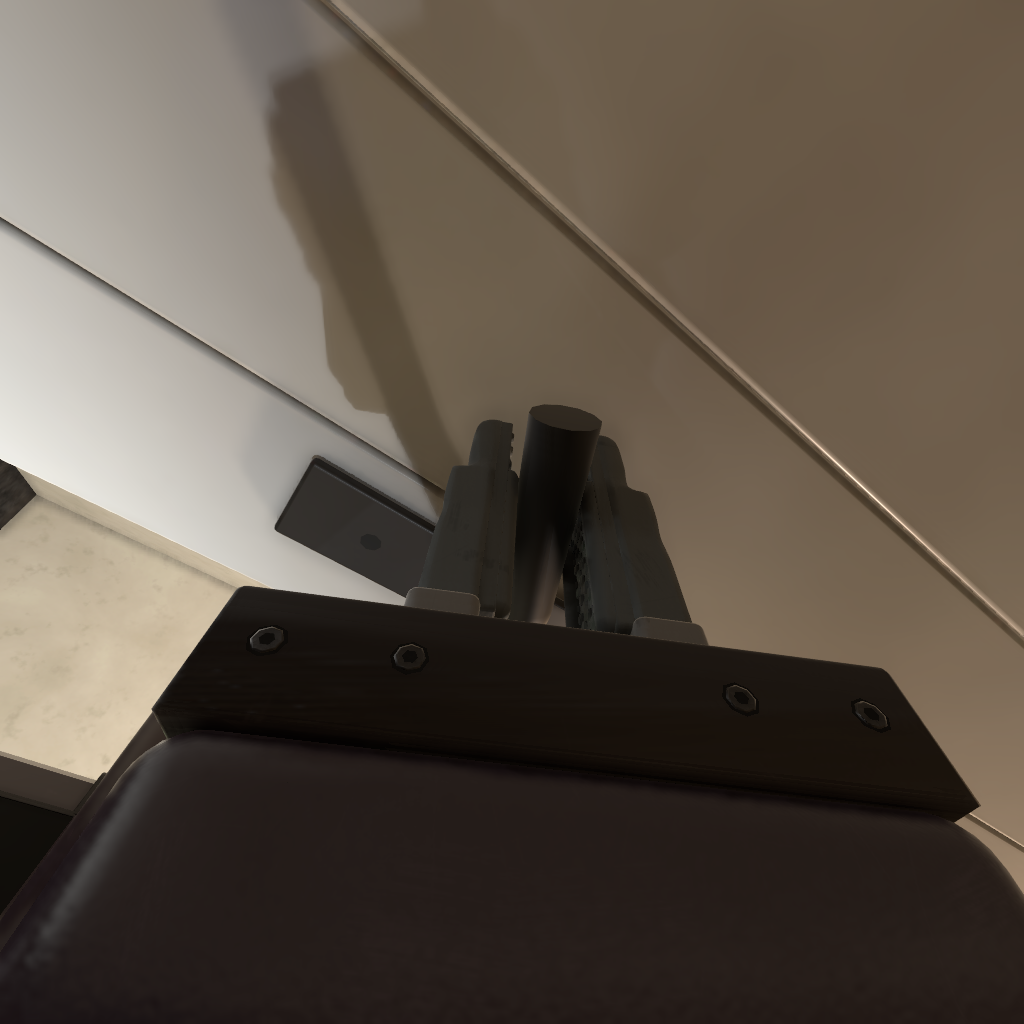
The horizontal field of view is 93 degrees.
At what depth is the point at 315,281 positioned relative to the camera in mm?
144

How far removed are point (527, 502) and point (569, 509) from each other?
0.010 metres

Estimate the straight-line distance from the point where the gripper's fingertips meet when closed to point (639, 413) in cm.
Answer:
4.0

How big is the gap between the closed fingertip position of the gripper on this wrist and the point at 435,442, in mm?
44

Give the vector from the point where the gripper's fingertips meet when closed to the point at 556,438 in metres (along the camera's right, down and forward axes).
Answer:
(0.000, -0.002, -0.049)

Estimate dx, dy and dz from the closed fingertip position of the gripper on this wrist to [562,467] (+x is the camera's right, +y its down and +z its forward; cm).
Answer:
(0.2, 0.4, -4.6)

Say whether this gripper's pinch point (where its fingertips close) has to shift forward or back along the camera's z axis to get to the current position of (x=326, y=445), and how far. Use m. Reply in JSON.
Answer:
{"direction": "forward", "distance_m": 0.024}

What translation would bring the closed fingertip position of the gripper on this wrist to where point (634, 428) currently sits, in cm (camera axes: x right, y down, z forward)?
(3.3, -1.5, 1.4)

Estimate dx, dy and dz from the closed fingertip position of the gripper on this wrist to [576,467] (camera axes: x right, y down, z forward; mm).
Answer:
(5, 4, -45)

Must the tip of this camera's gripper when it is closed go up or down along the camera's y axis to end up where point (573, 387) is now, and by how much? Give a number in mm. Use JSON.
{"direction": "up", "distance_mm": 27}

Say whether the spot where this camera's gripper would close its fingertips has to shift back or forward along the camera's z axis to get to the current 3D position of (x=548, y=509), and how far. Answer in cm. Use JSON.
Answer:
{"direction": "back", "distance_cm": 4.0}

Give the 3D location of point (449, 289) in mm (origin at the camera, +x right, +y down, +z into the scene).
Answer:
(-19, -66, 143)

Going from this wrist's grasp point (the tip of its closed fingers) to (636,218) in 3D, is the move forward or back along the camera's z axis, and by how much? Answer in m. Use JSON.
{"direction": "back", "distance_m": 0.023}

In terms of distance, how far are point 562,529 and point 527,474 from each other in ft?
0.053

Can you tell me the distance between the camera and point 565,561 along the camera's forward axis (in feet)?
0.433

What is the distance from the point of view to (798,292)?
139 millimetres

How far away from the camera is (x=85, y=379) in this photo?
0.166 metres

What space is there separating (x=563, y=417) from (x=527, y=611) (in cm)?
5.3

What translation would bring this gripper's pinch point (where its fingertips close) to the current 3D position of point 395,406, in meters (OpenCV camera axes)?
(-0.049, -0.022, 0.013)

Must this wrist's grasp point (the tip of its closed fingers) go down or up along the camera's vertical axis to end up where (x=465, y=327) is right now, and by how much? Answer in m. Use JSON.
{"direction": "up", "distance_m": 0.043}
